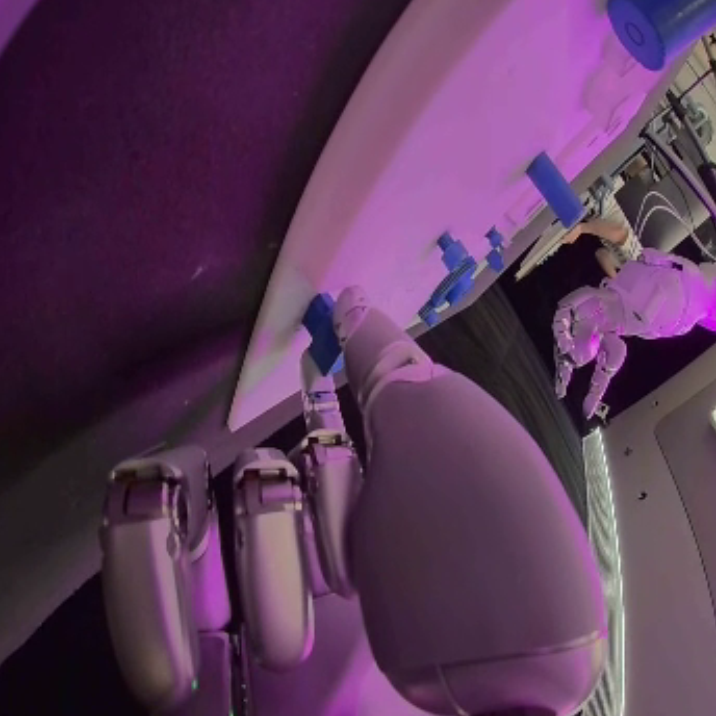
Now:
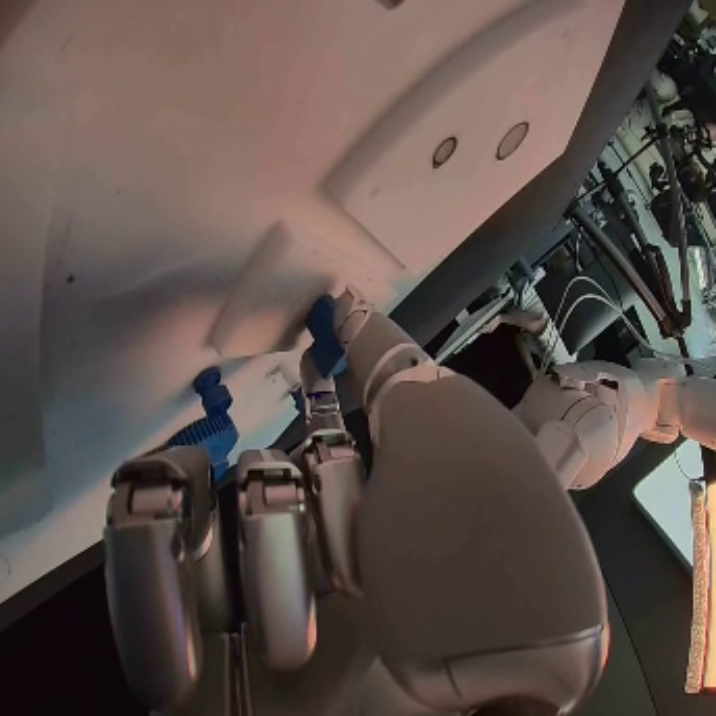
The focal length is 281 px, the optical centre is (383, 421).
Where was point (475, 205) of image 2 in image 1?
[592, 153]
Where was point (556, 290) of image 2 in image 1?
[634, 199]
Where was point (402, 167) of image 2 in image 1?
[580, 150]
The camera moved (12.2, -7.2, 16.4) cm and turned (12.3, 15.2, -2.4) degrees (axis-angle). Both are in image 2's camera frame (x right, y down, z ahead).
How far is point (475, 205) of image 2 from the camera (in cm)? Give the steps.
Match in image 1: (592, 153)
Lens distortion: too large to triangulate
Estimated depth ~ 15.0 cm
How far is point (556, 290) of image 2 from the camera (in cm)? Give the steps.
Match in image 1: (634, 199)
Lens distortion: too large to triangulate
Estimated depth ~ 121.7 cm
